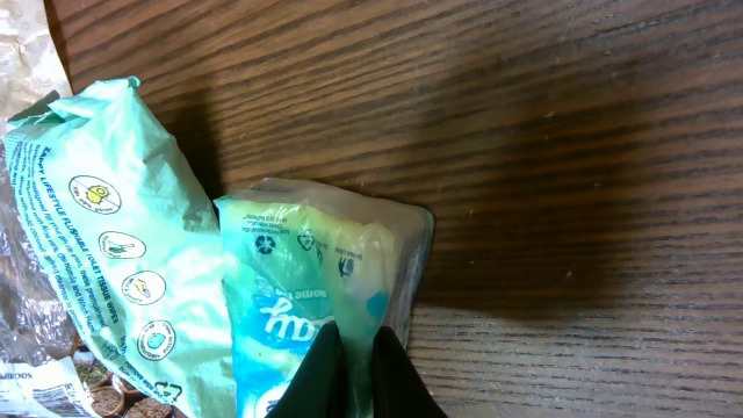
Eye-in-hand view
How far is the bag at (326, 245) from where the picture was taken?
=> 8.3 cm.
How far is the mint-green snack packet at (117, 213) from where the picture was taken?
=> 10.3 cm.
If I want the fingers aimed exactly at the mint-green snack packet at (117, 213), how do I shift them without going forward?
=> Left by 6.9 cm, up by 2.7 cm.
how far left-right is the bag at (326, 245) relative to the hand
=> Left by 0.9 cm.
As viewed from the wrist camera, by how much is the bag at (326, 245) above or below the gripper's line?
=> Up by 2.9 cm.
